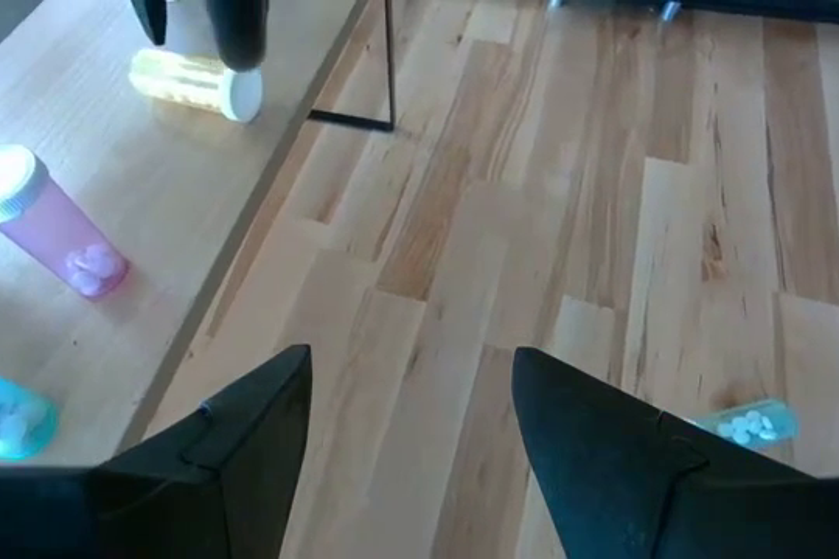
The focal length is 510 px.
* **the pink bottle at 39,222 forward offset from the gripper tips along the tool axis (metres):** 0.06
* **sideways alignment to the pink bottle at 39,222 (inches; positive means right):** -5
